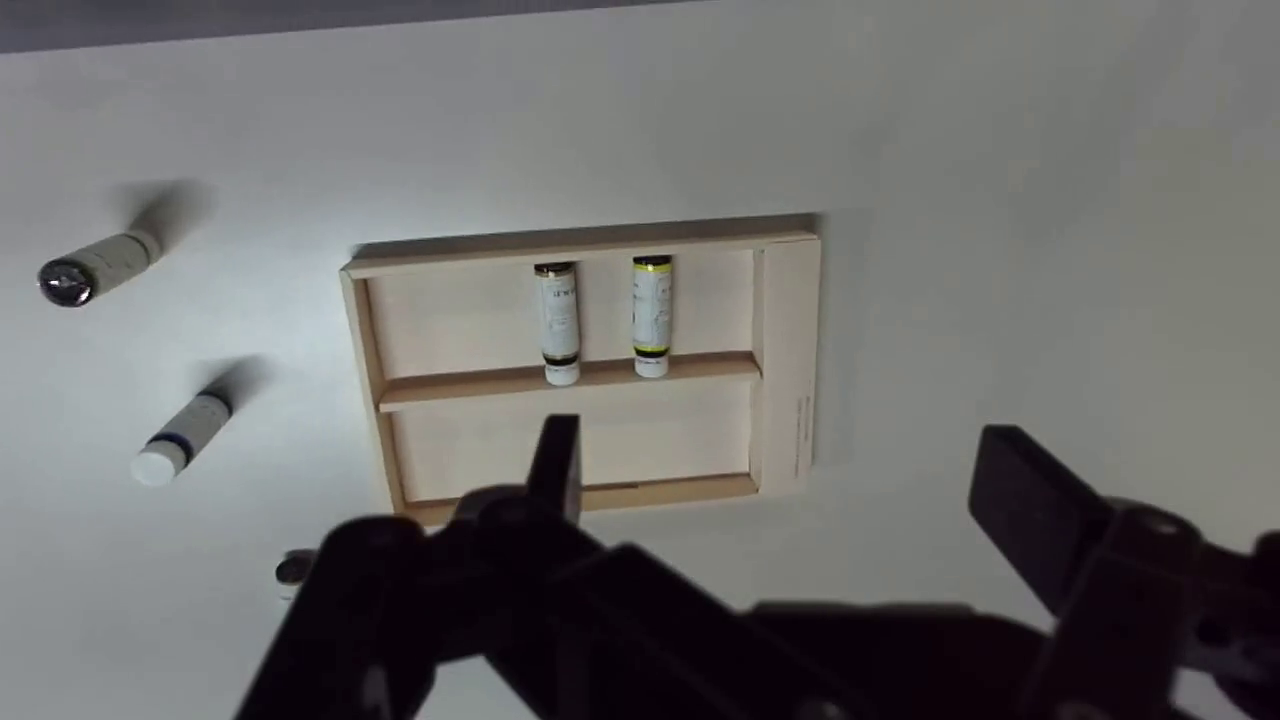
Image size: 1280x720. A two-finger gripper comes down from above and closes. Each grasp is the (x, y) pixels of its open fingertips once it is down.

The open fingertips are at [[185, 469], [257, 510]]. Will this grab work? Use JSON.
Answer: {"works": false, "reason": "finger_hits_object"}

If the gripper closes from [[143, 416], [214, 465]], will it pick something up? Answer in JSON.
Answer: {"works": true}

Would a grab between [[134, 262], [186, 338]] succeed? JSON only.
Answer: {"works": false, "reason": "finger_hits_object"}

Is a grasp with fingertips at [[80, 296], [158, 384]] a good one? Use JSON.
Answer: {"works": false, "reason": "finger_hits_object"}

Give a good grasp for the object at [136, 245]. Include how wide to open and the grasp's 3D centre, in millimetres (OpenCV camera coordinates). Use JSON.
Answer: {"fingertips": [[68, 229], [126, 309]], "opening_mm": 46, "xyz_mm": [-282, -48, 379]}

